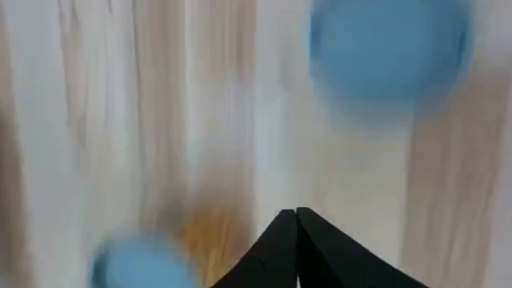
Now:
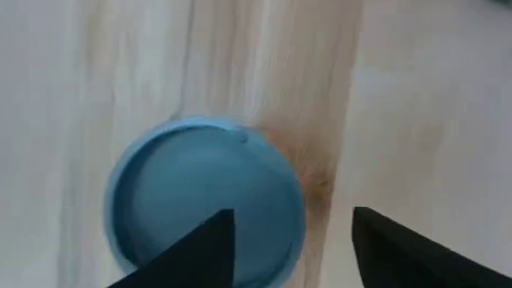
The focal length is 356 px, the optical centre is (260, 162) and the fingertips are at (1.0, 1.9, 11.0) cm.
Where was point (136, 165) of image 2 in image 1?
[104, 261]
